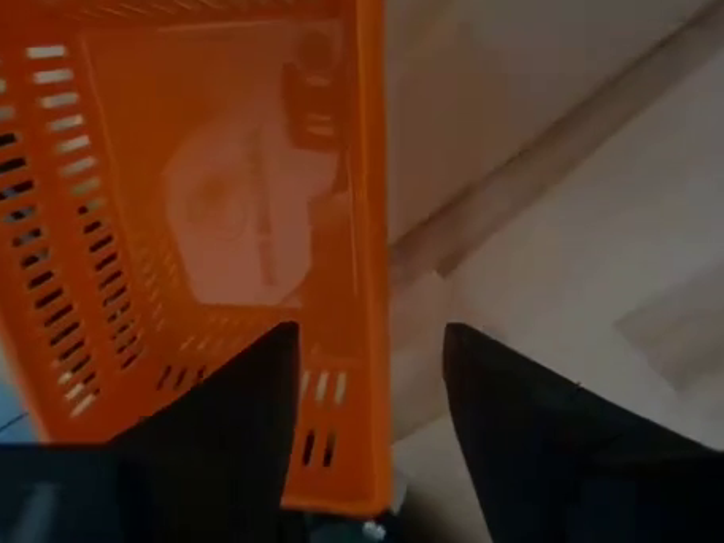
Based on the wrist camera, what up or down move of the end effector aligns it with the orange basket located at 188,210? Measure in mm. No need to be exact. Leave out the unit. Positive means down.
-9

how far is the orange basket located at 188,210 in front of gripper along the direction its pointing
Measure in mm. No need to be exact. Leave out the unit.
88

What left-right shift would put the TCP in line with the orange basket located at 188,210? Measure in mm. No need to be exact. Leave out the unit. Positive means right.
-64

